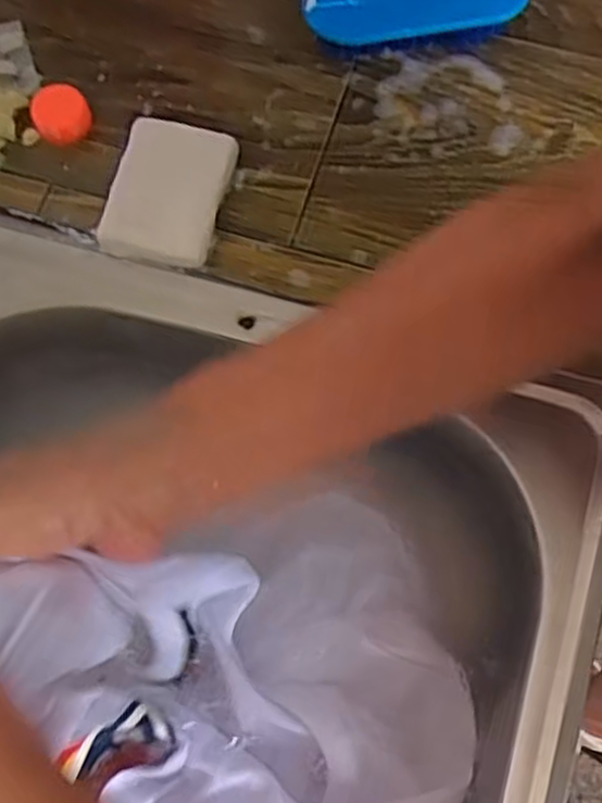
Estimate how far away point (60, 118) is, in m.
0.43
